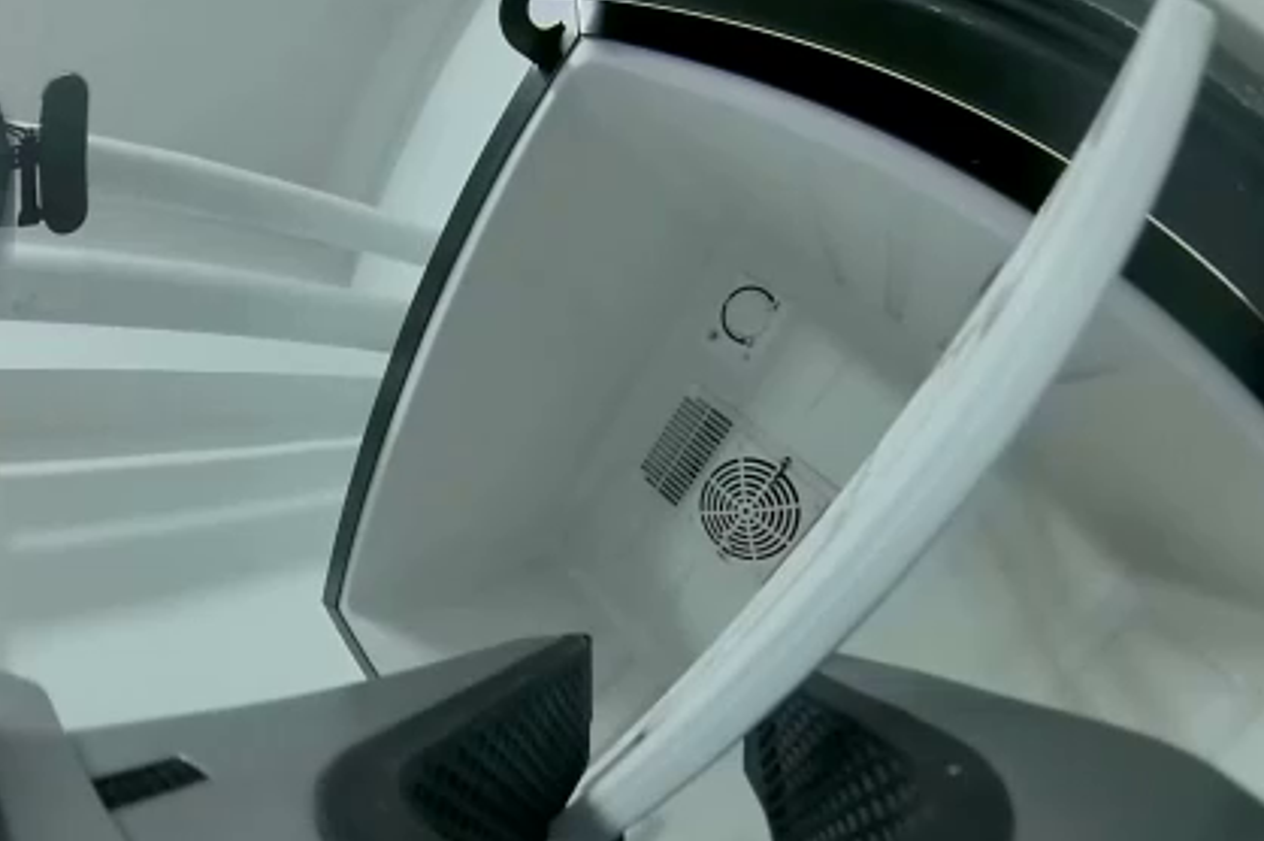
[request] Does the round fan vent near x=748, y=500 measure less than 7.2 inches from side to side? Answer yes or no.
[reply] Yes
